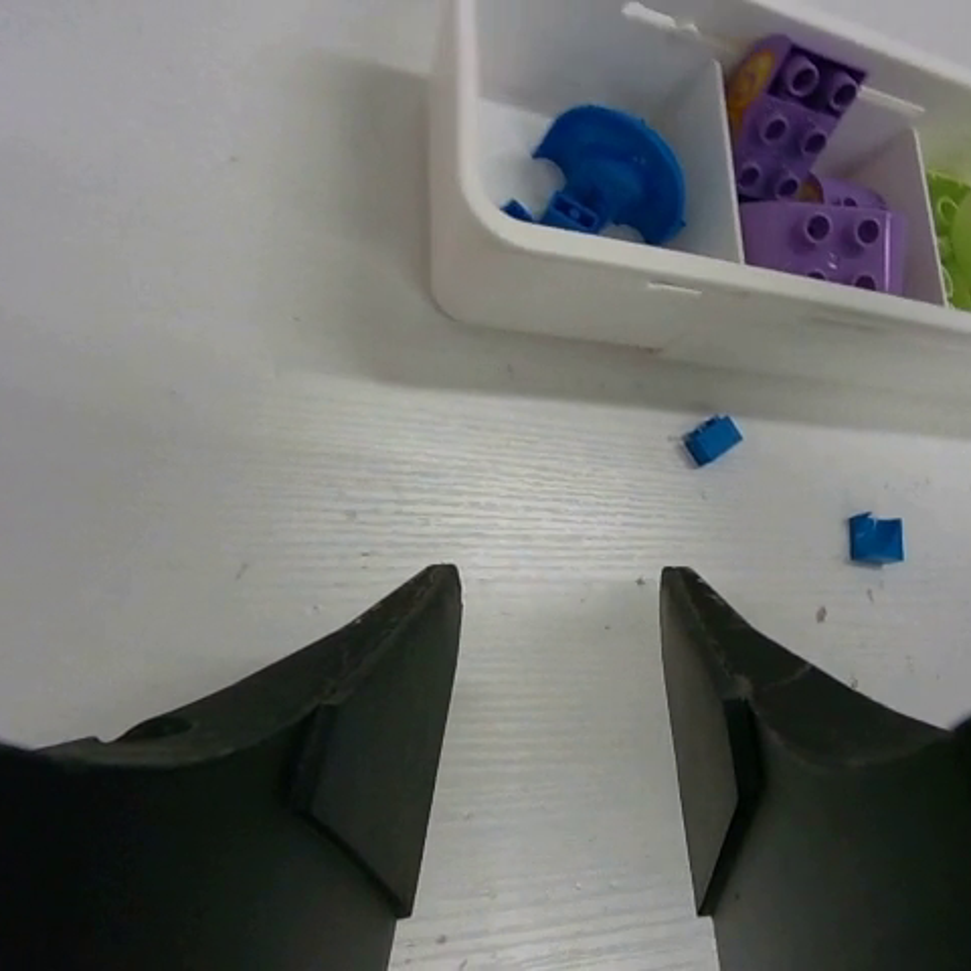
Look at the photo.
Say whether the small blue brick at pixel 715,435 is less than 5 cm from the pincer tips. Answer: No.
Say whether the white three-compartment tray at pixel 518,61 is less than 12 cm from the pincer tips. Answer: No.
